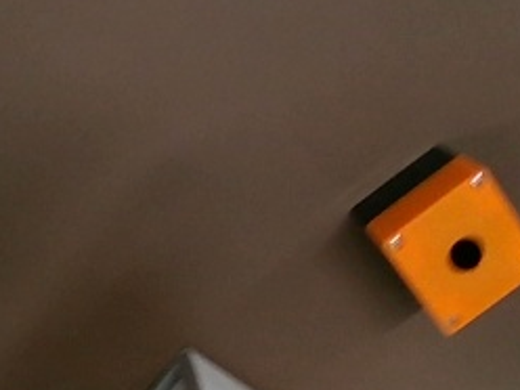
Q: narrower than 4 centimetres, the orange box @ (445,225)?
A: nope
